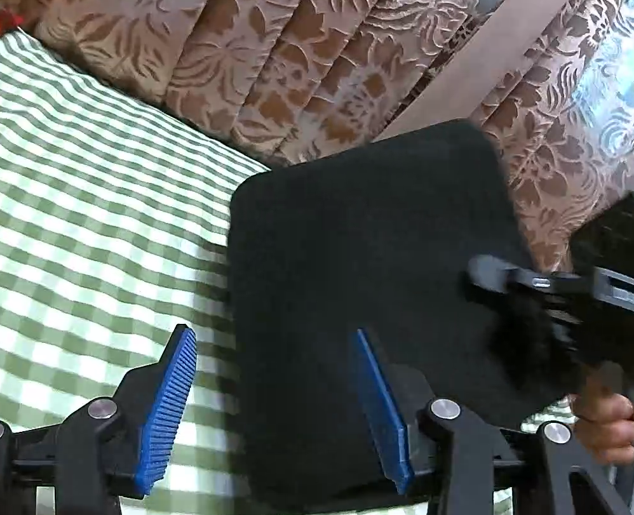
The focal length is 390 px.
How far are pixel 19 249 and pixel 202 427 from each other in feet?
0.565

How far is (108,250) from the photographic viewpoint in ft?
0.882

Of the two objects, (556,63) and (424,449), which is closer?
(424,449)

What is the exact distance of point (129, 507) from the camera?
0.488 feet

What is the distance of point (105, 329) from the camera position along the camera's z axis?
221 mm

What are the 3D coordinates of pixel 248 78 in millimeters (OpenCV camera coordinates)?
(-87, -237, 476)

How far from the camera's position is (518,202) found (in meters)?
0.683

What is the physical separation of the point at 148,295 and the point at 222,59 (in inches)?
13.53

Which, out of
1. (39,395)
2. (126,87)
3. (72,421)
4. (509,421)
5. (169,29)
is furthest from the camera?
(126,87)

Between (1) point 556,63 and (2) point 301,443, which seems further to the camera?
(1) point 556,63

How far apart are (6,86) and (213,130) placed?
11.86 inches

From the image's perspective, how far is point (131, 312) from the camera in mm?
246

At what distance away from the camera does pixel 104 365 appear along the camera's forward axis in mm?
200

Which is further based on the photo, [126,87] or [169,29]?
[126,87]

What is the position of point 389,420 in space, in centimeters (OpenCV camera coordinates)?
(1.7, 3.7, 8.2)

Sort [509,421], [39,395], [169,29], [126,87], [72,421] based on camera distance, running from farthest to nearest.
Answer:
1. [126,87]
2. [169,29]
3. [509,421]
4. [39,395]
5. [72,421]

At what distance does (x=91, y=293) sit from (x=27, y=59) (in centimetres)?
36.3

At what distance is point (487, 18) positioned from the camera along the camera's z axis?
448 mm

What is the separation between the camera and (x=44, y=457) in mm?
59

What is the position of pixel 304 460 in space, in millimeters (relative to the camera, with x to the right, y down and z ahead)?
(-4, 98, 171)

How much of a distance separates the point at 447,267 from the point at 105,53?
1.605 feet

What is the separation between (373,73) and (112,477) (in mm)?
539

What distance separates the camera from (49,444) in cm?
6.2
